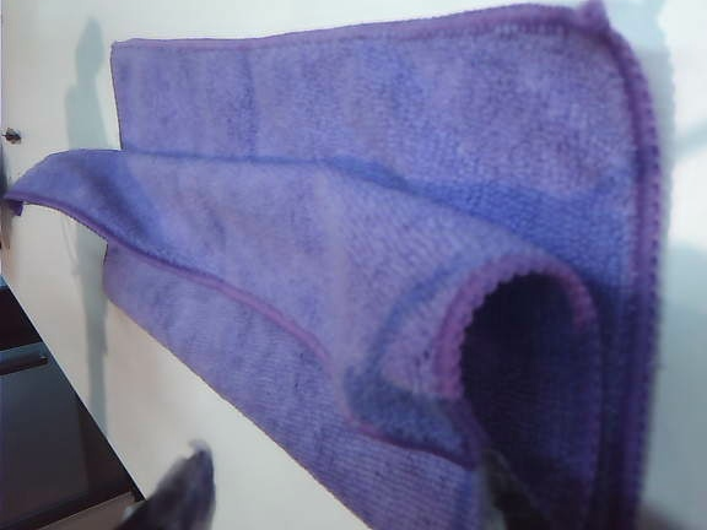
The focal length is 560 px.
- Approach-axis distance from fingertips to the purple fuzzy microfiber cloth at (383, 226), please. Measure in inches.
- That'd be 2 inches.
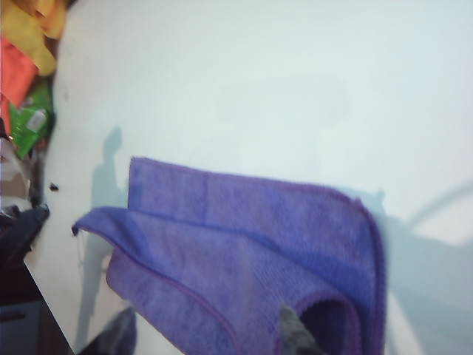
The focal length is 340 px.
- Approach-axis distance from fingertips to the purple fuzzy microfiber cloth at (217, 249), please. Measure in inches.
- That'd be 4 inches.
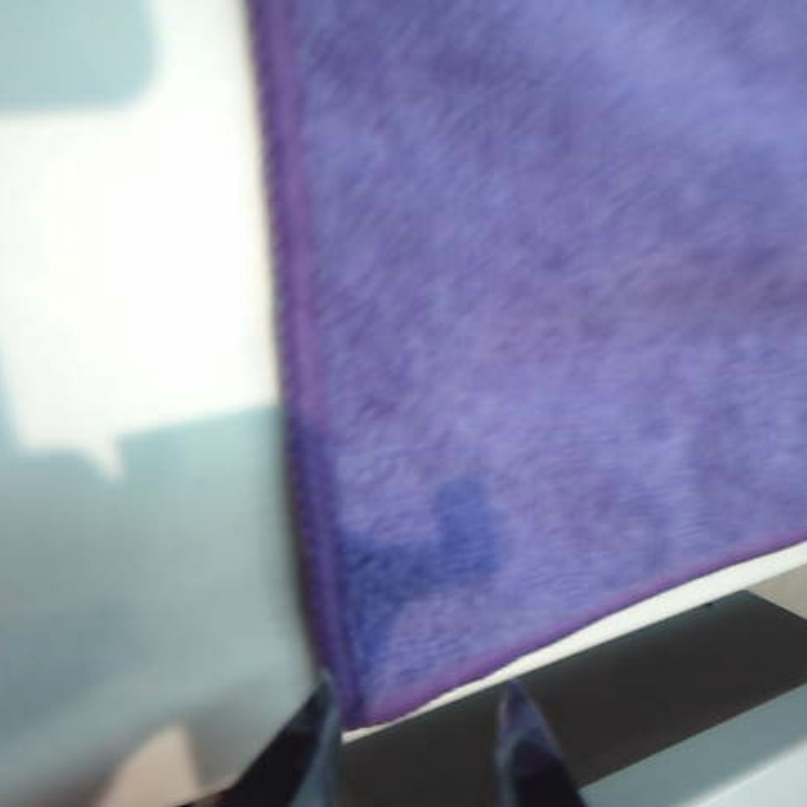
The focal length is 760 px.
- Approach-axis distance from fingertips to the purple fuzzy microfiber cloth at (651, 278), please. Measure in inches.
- That'd be 3 inches.
